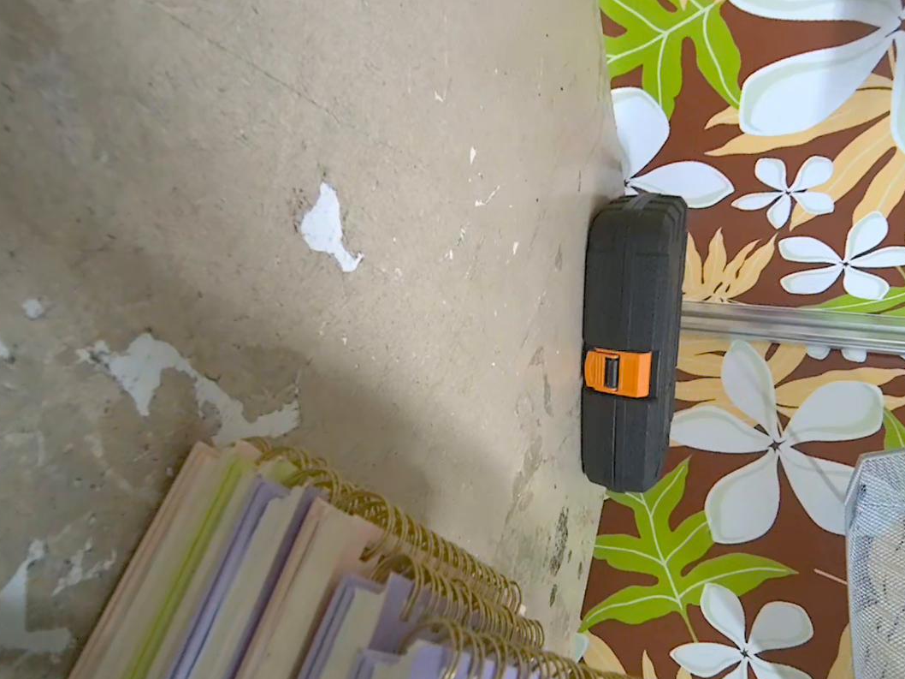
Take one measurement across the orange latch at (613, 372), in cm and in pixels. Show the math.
Physical span ≈ 5.5 cm
Edges: (584, 370), (650, 375)
Span in the image = sqrt((650 - 584)^2 + (375 - 370)^2) = 66 px
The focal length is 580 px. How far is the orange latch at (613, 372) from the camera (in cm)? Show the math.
Distance from the camera = focal length * physical span / span in the image = 580 * 5.5 / 66 = 48.3 cm
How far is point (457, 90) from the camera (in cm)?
25.4
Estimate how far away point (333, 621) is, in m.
0.121
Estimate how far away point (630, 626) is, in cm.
66.5
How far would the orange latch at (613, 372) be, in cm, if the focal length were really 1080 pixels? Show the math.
Distance from the camera = focal length * physical span / span in the image = 1080 * 5.5 / 66 = 90.0 cm
